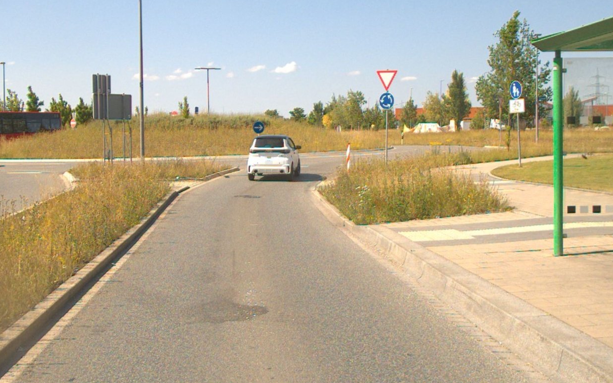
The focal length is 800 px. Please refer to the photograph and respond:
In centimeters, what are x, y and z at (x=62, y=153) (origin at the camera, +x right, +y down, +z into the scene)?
(-1228, -177, 3970)

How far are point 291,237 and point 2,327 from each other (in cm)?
775

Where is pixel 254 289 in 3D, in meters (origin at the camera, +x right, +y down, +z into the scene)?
(-0.56, 1.00, 8.60)

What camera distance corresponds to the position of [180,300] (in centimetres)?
800

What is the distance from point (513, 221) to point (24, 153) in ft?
106

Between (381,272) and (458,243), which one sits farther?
(458,243)

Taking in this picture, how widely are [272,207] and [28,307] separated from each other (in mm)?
12545

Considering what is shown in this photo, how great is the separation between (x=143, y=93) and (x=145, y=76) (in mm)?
591

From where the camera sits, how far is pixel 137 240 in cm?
1270

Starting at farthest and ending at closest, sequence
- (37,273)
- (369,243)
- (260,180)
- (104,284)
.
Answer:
(260,180), (369,243), (104,284), (37,273)

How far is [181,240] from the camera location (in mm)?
12599

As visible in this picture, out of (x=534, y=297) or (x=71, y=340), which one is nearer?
(x=71, y=340)

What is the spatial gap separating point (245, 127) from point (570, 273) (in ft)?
126

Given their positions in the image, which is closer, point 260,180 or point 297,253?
point 297,253

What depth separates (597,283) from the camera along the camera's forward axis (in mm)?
7801

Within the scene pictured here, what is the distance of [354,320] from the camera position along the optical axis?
7.21 metres

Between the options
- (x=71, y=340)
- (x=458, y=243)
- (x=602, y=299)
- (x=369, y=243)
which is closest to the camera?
(x=71, y=340)

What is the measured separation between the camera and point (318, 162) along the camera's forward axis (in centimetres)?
3441

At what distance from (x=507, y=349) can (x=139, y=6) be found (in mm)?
23812

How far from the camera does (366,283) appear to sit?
29.8 feet

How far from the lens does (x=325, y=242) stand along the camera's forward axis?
12.8m

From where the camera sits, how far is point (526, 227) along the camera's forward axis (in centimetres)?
1228

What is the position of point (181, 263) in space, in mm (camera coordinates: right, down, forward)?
(-1624, 896, 10434)
